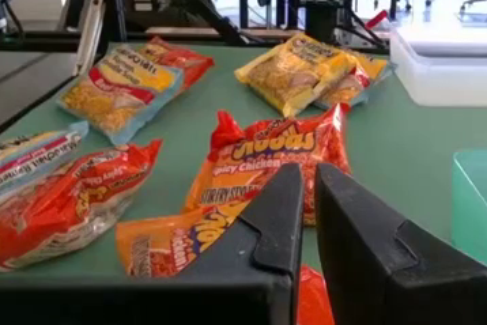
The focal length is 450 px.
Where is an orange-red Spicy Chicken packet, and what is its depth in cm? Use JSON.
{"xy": [279, 142], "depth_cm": 36.8}
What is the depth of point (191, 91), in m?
0.611
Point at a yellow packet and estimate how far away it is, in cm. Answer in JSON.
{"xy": [306, 65], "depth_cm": 57.3}
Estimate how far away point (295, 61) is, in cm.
59.3
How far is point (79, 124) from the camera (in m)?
0.384
